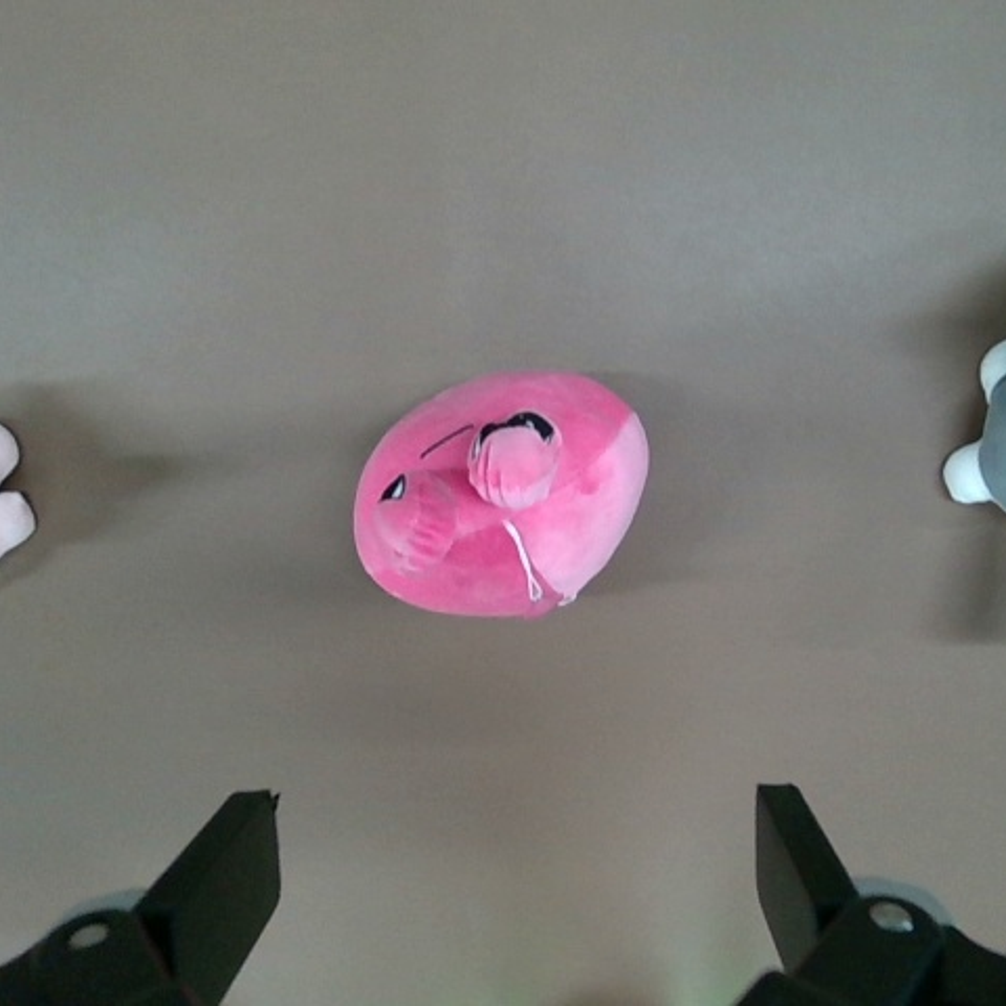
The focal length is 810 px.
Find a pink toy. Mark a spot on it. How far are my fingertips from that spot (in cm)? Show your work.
Where the fingertips would meet: pixel (517, 801), depth ≈ 16.4 cm
Pink toy: pixel (501, 493), depth ≈ 38.7 cm
Ahead = object depth - fingertip depth = 38.7 - 16.4 = 22.3 cm
Right of the fingertips ≈ -2.2 cm
Down from the fingertips ≈ -6.6 cm
Distance = √(ahead² + right² + down²) = √(22.3² + (-2.2)² + (-6.6)²) = 23.4 cm
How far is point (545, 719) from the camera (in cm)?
61.7
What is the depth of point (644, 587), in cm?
58.7
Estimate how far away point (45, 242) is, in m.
0.56
